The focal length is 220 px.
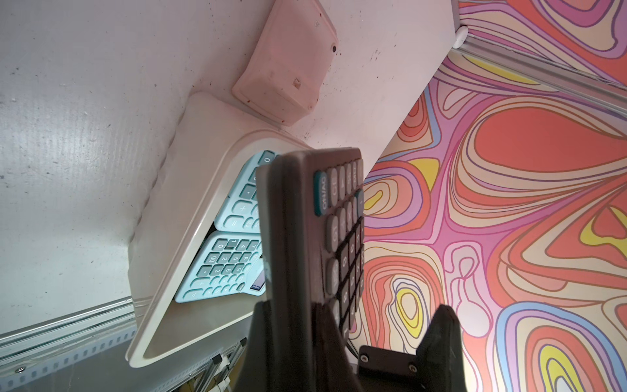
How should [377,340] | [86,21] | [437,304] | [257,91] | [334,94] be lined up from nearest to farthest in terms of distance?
[86,21] < [257,91] < [334,94] < [437,304] < [377,340]

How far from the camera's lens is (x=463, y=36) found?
1.983ft

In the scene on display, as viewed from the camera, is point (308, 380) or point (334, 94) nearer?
point (308, 380)

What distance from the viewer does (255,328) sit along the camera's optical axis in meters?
0.07

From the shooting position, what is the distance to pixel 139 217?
11.69 inches

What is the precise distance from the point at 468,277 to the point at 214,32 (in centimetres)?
79.0

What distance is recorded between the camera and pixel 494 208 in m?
0.61

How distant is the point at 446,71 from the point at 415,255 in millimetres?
552

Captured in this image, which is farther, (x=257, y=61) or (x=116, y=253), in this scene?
(x=116, y=253)

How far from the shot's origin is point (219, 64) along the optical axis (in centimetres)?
25.1

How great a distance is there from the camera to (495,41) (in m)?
0.58

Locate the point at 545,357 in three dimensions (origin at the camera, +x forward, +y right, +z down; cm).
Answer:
(54.4, 57.2, 38.5)

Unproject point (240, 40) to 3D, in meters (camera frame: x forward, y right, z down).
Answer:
(0.250, -0.085, -0.163)

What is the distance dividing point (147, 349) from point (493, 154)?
32.31 inches

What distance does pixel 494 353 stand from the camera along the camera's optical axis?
1.975ft

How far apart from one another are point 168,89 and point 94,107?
6.4 centimetres

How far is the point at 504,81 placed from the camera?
600 millimetres
